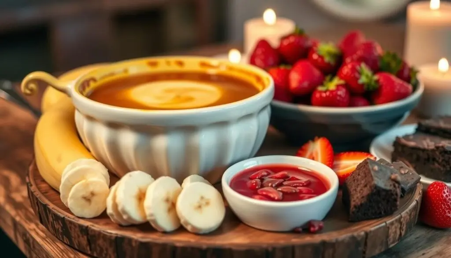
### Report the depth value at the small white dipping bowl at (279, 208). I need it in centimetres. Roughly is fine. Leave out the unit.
67

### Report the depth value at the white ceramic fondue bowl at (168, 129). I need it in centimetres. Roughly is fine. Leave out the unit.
72

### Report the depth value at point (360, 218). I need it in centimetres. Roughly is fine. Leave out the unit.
70

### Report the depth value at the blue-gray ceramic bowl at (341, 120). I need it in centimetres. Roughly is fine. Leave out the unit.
82

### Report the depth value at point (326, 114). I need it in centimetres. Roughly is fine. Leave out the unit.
81

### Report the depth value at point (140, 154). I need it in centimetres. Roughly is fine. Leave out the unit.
74

